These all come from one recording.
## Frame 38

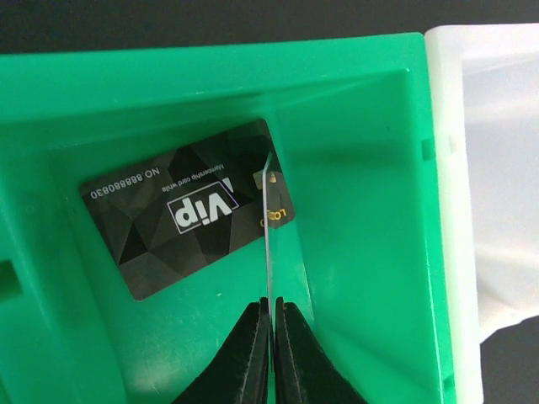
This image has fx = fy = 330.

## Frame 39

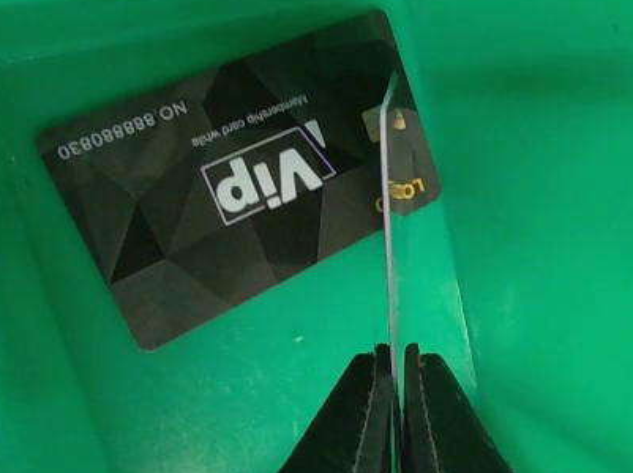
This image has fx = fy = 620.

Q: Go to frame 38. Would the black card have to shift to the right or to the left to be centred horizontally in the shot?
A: right
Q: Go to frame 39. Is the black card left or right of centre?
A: left
